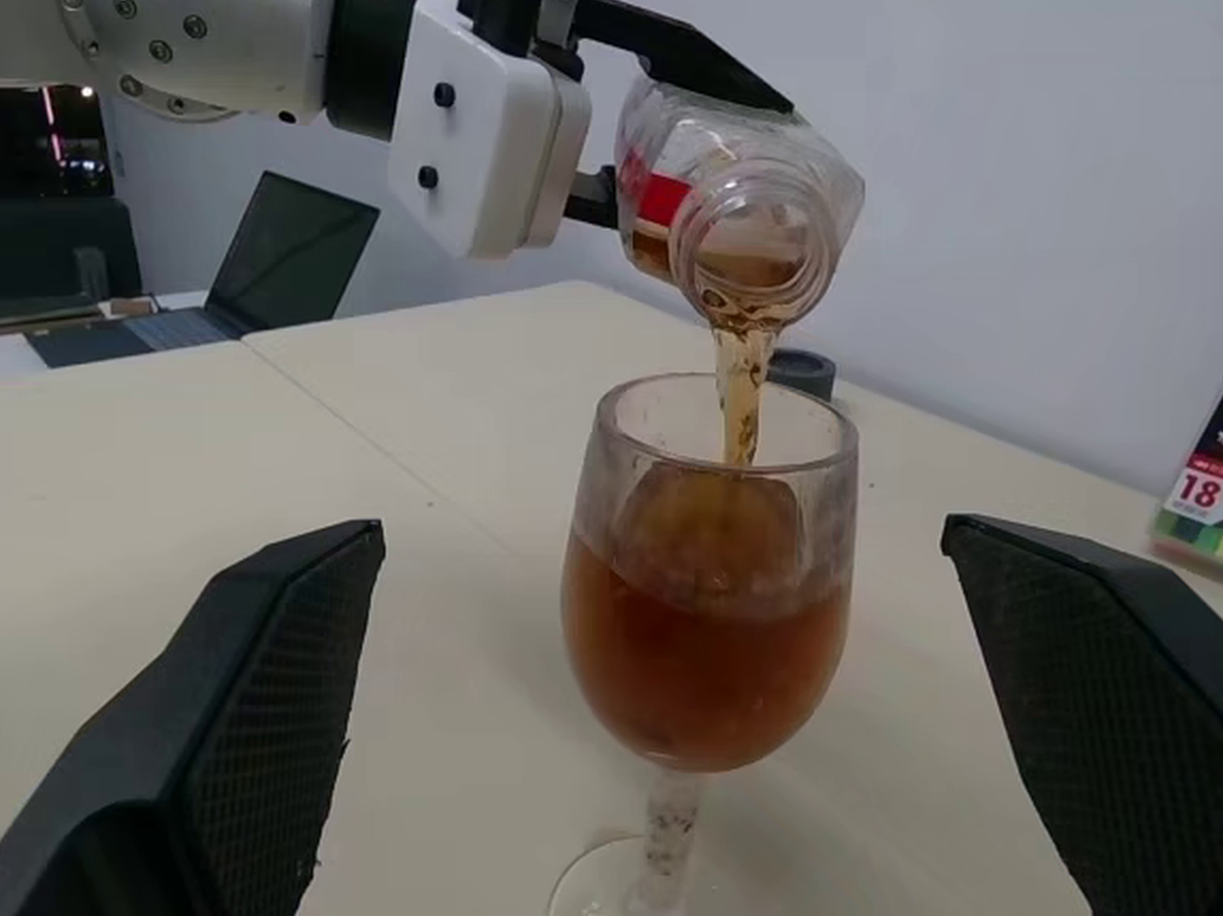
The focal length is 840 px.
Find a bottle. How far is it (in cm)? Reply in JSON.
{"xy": [736, 201], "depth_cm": 18.2}
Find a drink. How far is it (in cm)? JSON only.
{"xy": [704, 631], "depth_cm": 17.5}
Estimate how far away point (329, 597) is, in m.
0.083
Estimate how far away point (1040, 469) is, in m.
0.569
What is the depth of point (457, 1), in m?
0.190
